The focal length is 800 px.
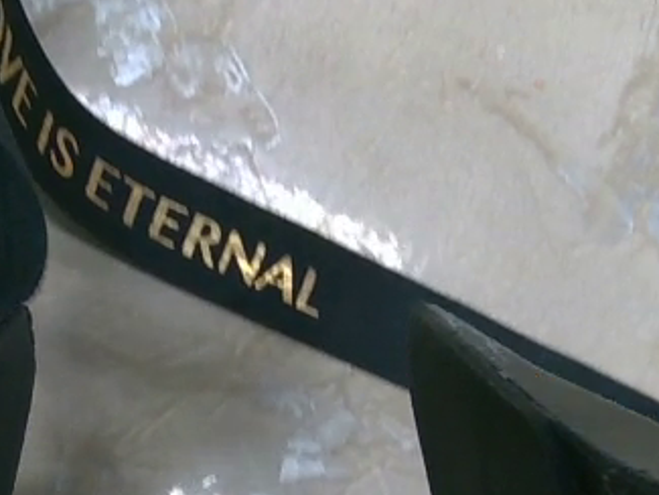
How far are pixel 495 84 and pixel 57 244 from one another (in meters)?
0.113

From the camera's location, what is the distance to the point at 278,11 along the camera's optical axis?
182 mm

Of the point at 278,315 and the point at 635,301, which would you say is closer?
the point at 278,315

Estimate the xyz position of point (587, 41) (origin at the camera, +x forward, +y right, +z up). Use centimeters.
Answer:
(21.1, 6.5, 5.3)

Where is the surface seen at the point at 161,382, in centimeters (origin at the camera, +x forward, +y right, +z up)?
(17.5, -3.7, -3.0)

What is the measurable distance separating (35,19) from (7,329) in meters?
0.073

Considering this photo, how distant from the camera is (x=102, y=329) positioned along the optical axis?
0.170m

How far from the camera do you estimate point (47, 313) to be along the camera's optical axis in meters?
0.165

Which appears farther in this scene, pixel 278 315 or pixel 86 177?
pixel 278 315

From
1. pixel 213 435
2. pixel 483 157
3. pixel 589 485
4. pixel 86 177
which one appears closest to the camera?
pixel 589 485

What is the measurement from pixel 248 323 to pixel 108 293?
3.2 cm

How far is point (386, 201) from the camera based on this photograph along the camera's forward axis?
19.3 cm

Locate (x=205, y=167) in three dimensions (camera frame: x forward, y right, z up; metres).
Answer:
(0.177, -0.028, 0.018)

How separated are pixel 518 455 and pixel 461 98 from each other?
4.61 inches

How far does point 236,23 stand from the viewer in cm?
17.8

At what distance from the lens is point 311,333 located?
185 mm

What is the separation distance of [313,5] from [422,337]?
85 millimetres

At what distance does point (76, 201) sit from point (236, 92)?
46 mm

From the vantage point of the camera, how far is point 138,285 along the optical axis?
6.77 inches

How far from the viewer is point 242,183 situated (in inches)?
7.09

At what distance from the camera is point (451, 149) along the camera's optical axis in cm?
19.8

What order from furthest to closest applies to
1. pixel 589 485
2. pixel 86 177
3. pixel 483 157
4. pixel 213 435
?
pixel 483 157 → pixel 213 435 → pixel 86 177 → pixel 589 485

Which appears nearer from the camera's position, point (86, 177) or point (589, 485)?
point (589, 485)
